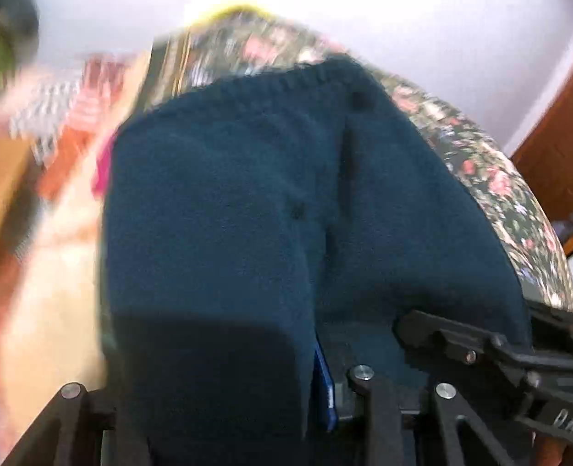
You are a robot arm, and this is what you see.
> Depth reading at point (167, 34), in cm? Answer in a sentence.
In this image, the depth of point (167, 34) is roughly 82.6 cm.
> From this vantage point, how far off is point (56, 352), in cm? Answer in a sentence.
From the viewpoint of this photo, point (56, 352) is 12.5 cm away.
> Out of point (77, 122) and point (399, 165), which is closer in? Answer in a sentence.
Of point (77, 122) and point (399, 165), the one in front from the camera's view is point (399, 165).
> Work out how far point (379, 462) is from the camera's viewpoint. (Unit: cm) Answer in a sentence.
In this image, the depth of point (379, 462) is roughly 4.3 cm.
